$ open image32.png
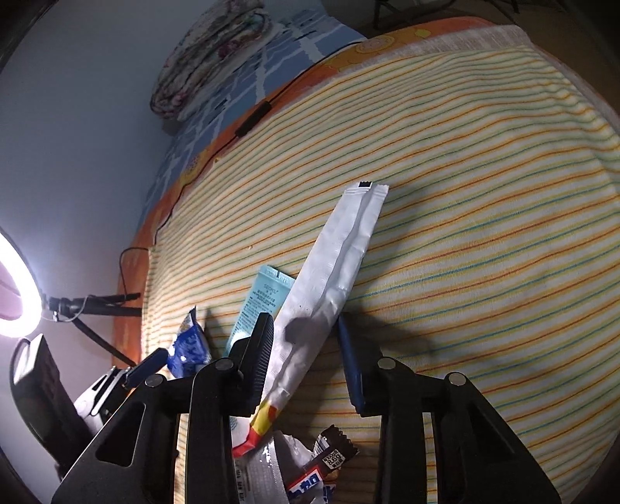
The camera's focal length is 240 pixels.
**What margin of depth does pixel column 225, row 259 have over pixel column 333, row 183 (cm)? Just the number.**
4.7

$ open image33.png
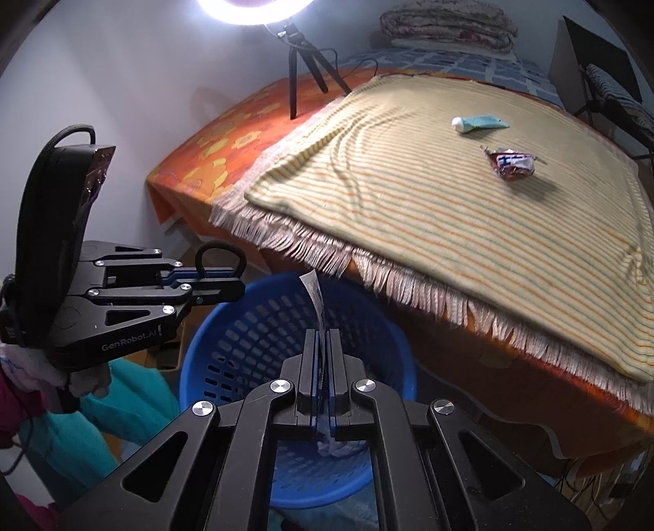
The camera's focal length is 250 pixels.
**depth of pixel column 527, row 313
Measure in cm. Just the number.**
13.4

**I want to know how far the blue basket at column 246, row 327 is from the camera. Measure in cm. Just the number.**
32.2

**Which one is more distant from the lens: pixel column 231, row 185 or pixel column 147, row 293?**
pixel column 231, row 185

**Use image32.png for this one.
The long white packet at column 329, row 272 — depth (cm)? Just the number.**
12.0

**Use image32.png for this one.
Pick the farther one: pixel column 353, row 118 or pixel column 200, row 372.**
pixel column 353, row 118

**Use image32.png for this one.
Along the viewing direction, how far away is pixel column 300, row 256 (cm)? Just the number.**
15.7

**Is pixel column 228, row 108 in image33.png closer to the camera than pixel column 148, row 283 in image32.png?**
No

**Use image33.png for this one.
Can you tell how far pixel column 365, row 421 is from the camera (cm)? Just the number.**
6.7

